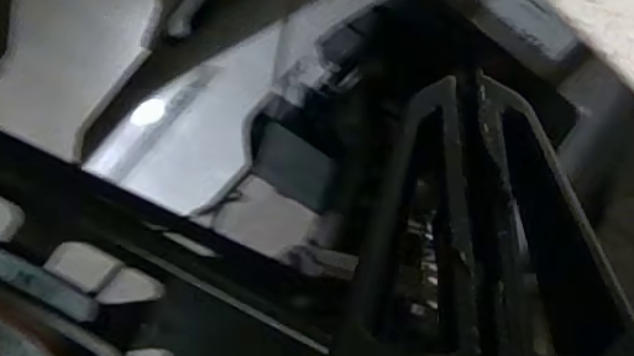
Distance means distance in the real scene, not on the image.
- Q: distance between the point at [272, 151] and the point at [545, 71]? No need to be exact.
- about 0.39 m
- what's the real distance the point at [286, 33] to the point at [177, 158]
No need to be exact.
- about 0.24 m
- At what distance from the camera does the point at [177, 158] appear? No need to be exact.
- about 1.04 m
